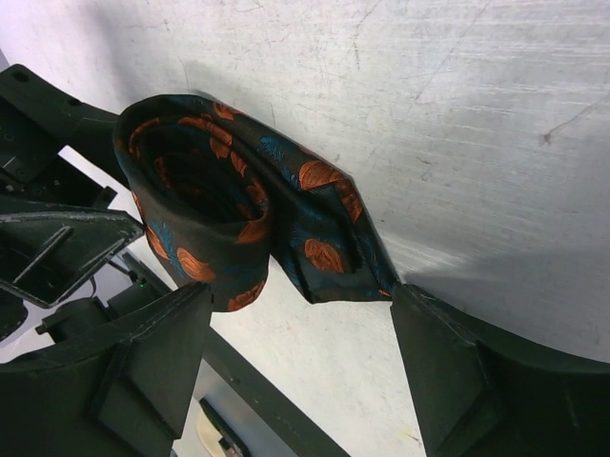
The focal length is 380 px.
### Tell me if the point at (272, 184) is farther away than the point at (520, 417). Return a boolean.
True

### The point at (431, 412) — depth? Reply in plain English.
The camera sees the point at (431, 412) at a depth of 10.9 cm.

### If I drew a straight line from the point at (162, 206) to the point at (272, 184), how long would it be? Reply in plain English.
As the crow flies, the point at (162, 206) to the point at (272, 184) is 4.6 cm.

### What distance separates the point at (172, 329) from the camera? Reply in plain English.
Seen from the camera, the point at (172, 329) lies at a depth of 10.7 cm.

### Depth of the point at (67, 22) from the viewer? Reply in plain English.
The camera is separated from the point at (67, 22) by 28.7 cm.

